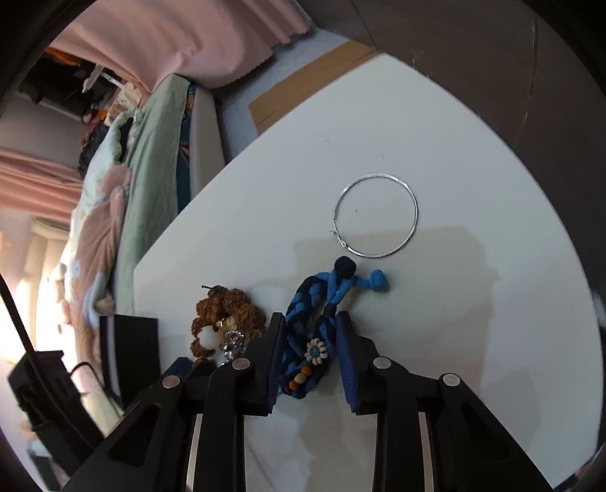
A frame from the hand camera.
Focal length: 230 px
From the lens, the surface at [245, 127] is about 98.4 cm away.
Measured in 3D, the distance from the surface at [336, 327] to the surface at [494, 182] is 11.7 cm.
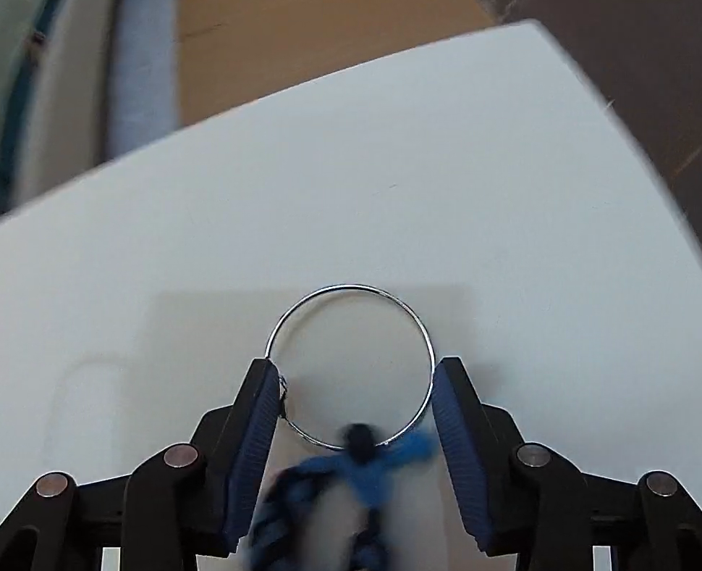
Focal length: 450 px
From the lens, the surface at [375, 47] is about 77.6 cm away.
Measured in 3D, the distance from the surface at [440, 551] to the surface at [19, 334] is 18.8 cm.
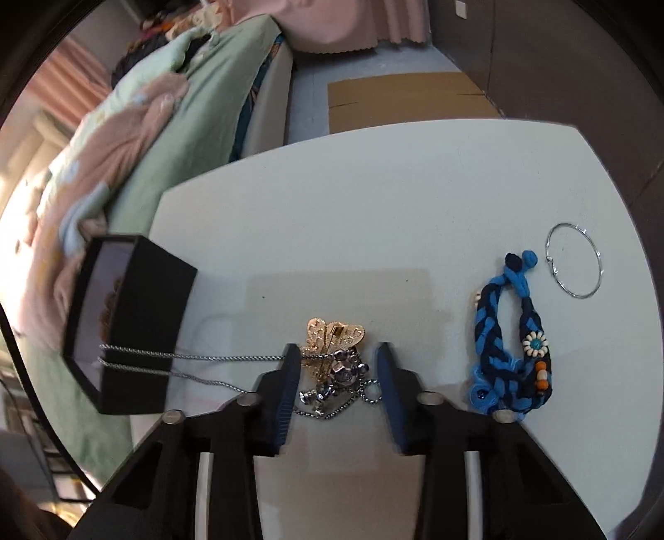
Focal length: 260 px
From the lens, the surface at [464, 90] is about 74.0 cm away.
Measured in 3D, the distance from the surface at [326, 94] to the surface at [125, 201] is 101.1 cm.
